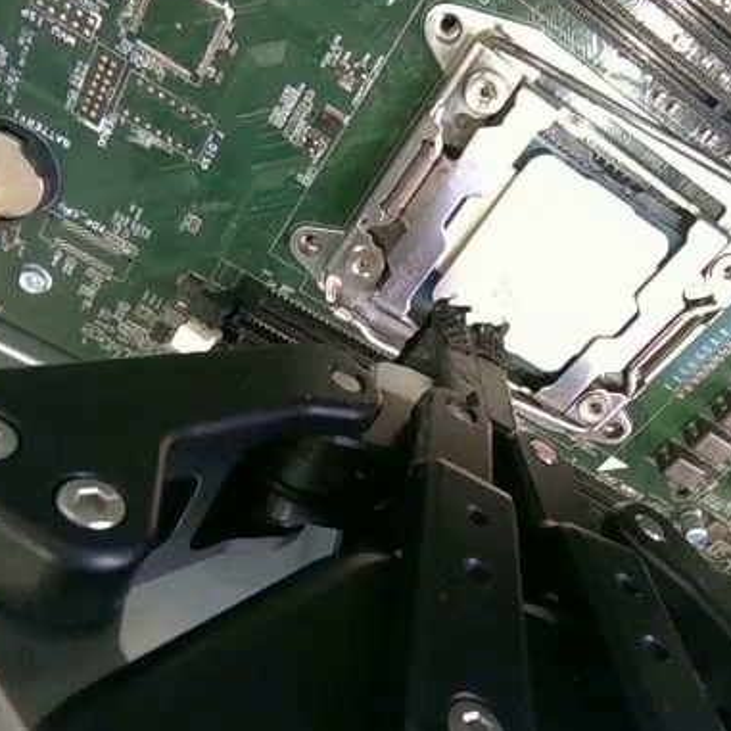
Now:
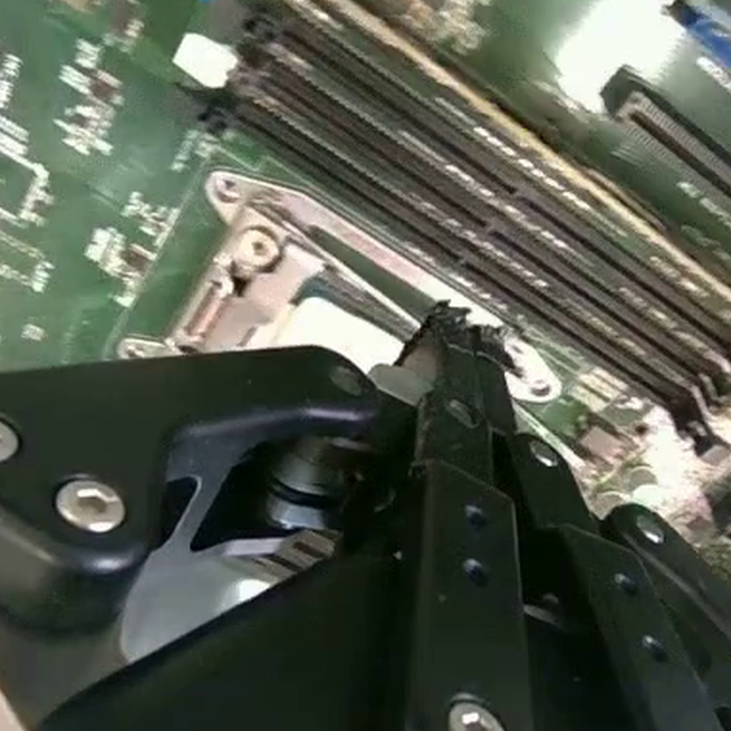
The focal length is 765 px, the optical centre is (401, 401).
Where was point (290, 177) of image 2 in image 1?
[524, 11]
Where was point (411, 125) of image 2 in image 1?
out of view
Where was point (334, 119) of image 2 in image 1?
out of view
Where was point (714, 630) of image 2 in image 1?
on the gripper
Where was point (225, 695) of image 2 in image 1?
on the gripper
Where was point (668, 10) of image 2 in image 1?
out of view
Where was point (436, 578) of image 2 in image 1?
on the gripper
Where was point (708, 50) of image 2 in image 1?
out of view
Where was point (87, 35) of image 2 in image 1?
out of view
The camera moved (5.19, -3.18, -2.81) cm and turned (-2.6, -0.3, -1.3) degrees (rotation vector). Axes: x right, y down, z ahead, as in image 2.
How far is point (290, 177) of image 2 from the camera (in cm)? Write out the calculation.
Same point in image 1: (524, 11)
Lens distortion: small
Without the rotation = (524, 11) rotated by (2.6, 0.3, 1.3) degrees = (541, -31)
Parallax in x = 541 - 290 = 251 px
Pixels from centre = 541 - 401 = 140 px
Depth = (focal length × move right - pixels from centre × move ahead) / parallax = (765 × 5.19 - 140 × (-2.81)) / 251 = (3970.35 - (-393.4)) / 251 = 4363.75 / 251 = 17.4 cm
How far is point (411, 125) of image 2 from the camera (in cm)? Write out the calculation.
Same point in image 1: out of view, so can't triangulate
Depth by eye ≈ 16.2 cm
